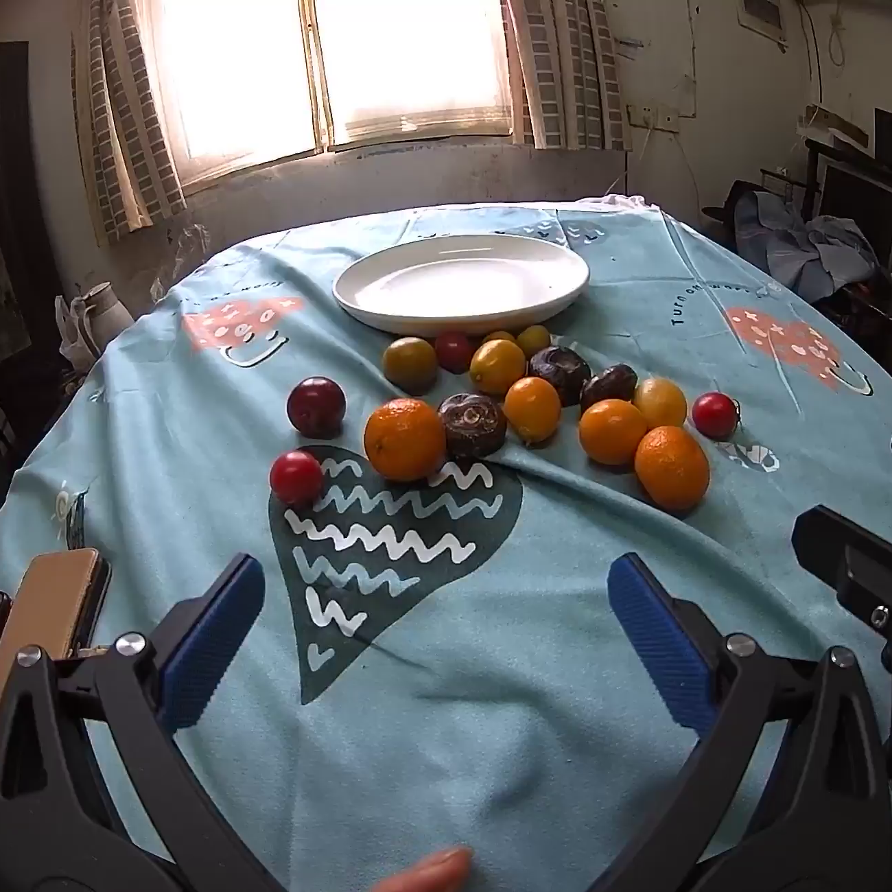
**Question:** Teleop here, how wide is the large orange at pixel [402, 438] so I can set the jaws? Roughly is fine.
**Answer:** 44 mm

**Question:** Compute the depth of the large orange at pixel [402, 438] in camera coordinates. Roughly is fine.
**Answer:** 220 mm

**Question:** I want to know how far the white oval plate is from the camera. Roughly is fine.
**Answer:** 436 mm

